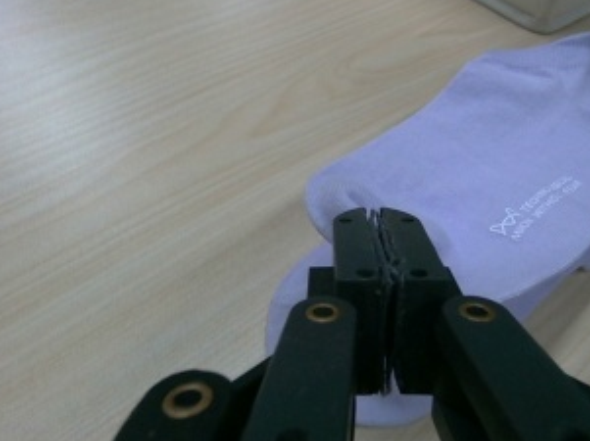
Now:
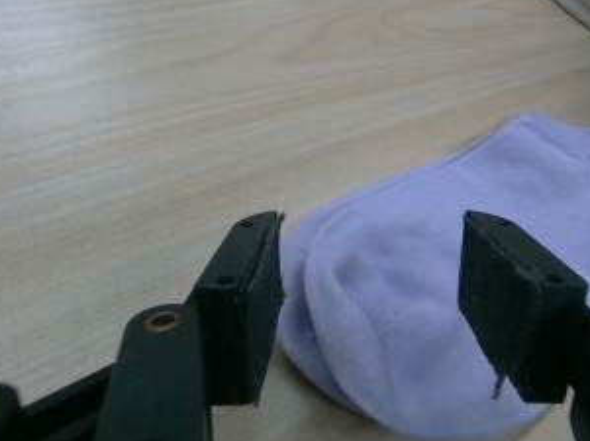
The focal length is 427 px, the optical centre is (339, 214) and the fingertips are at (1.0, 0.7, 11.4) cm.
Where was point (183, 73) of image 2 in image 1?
[175, 166]
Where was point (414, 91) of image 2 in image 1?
[369, 133]
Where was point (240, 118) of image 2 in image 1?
[225, 194]
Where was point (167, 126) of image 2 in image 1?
[170, 215]
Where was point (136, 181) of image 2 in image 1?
[154, 265]
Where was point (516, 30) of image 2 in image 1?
[459, 49]
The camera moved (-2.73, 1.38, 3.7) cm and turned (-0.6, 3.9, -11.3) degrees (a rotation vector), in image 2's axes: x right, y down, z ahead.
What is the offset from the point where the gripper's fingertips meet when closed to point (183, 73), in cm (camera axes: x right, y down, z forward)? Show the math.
Same point in image 1: (175, 166)
Lens distortion: small
With the camera's turn undone = (175, 166) rotated by (0.6, -3.9, 11.3) degrees = (154, 125)
Disparity in y = 125 − 73 = 52 px
Pixels from centre = 125 − 214 = -89 px
Depth = (focal length × move down − pixels from centre × move ahead) ÷ disparity = (427 × 1.38 − (-89) × 3.7) ÷ 52 = (589.26 − (-329.3)) ÷ 52 = 918.56 ÷ 52 = 17.7 cm
Right of the camera = (x − centre x) × depth ÷ focal length = (183 − 339) × 17.7 ÷ 427 = -6.5 cm
Down from the camera = (y − centre y) × depth ÷ focal length = (73 − 214) × 17.7 ÷ 427 = -5.8 cm
From the fingertips = (right, down, depth) − fingertips = (-6.5, -5.8, 17.7) − (1.0, 0.7, 11.4) = (-7.5, -6.5, 6.3) cm
Between the fingers? no
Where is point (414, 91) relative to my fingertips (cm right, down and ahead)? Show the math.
Same point in image 1: (369, 133)
Lens distortion: small
With the camera's turn undone = (369, 133) rotated by (0.6, -3.9, 11.3) degrees = (356, 133)
Disparity in x = 356 − 414 = -58 px
Pixels from centre = 356 − 339 = 17 px
Depth = (focal length × move right − pixels from centre × move ahead) ÷ disparity = (427 × (-2.73) − 17 × 3.7) ÷ (-58) = (-1165.71 − 62.9) ÷ (-58) = -1228.61 ÷ (-58) = 21.2 cm
Right of the camera = (x − centre x) × depth ÷ focal length = (414 − 339) × 21.2 ÷ 427 = 3.7 cm
Down from the camera = (y − centre y) × depth ÷ focal length = (91 − 214) × 21.2 ÷ 427 = -6.1 cm
From the fingertips = (right, down, depth) − fingertips = (3.7, -6.1, 21.2) − (1.0, 0.7, 11.4) = (2.7, -6.8, 9.8) cm
Between the fingers? no
